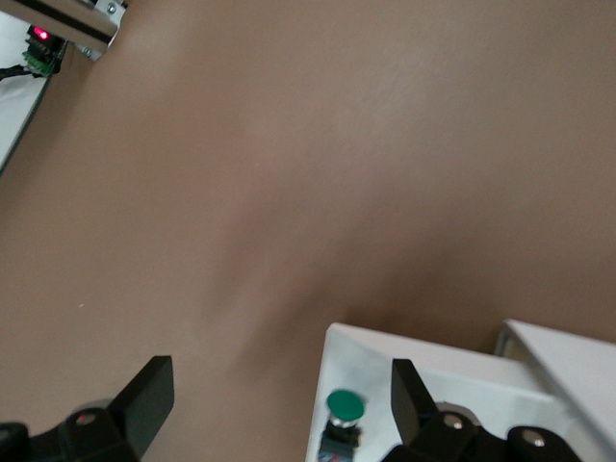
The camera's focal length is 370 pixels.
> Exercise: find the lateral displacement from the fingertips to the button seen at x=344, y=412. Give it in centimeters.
4.7 right
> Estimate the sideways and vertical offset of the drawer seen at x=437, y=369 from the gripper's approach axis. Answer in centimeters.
11.7 right and 6.9 down
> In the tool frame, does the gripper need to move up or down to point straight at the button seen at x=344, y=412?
down
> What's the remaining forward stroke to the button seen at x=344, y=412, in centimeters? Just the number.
19.5
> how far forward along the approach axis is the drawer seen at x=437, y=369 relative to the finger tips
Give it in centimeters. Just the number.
13.3
